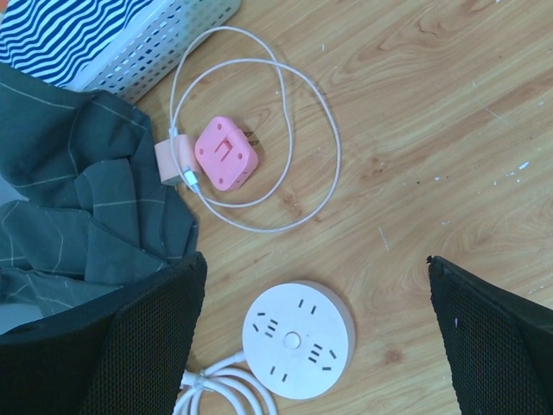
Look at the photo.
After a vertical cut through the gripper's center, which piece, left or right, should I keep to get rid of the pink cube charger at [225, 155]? right
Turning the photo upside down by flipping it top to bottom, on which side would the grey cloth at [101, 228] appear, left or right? left
